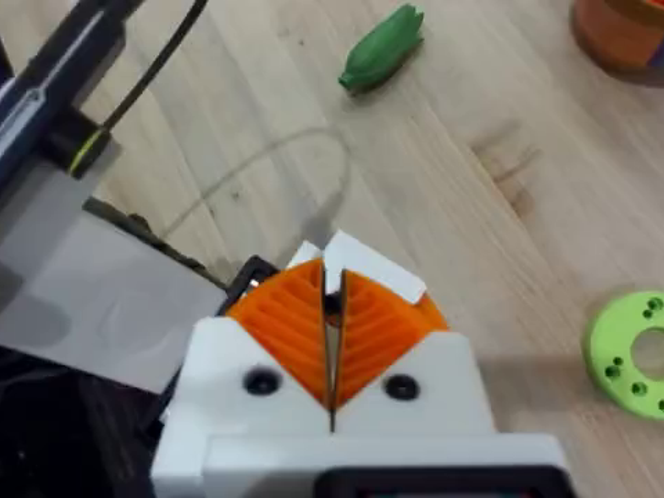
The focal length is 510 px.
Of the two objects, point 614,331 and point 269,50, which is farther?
point 269,50

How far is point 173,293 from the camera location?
8.76 inches

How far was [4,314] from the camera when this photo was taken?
0.172 metres

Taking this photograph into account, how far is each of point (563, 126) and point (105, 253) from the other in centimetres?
37.9

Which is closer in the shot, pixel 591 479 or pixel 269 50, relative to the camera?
pixel 591 479

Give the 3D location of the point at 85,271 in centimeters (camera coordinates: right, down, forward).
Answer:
(-9.4, 0.9, 19.0)

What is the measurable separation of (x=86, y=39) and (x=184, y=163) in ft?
1.118

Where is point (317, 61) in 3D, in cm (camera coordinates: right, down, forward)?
(-1.4, -18.0, 48.1)

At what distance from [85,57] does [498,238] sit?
343mm

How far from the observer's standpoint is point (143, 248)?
20.7 centimetres

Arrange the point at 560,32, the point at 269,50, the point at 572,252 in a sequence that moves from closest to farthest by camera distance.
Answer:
1. the point at 572,252
2. the point at 560,32
3. the point at 269,50

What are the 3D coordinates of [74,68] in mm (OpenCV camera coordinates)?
(-79, -56, 153)

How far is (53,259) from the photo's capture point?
179mm

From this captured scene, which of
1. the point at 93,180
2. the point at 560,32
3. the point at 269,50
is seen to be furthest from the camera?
the point at 269,50

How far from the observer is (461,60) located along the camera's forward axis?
0.455 m

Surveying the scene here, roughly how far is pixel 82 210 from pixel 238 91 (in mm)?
339

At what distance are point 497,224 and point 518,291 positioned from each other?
0.185ft

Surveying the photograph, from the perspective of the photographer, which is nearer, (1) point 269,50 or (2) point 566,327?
(2) point 566,327

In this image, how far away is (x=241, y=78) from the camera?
19.43 inches

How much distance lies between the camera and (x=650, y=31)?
353 millimetres

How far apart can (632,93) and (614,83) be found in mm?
16

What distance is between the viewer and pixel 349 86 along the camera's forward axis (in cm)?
44.9

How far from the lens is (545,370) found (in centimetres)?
39.2
